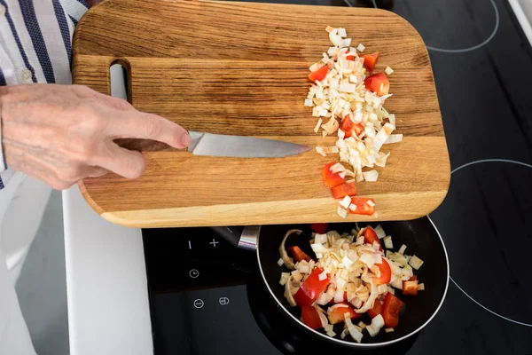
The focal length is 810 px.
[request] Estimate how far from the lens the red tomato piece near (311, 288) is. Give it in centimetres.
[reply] ~84.9 centimetres
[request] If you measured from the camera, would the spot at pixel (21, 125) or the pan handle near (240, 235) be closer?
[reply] the spot at pixel (21, 125)
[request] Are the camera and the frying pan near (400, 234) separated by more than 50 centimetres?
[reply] yes
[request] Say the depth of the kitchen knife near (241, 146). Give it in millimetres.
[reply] ~878 millimetres
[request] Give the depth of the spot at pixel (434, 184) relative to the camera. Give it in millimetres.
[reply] ~917 millimetres
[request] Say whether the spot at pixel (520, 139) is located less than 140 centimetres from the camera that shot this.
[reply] yes
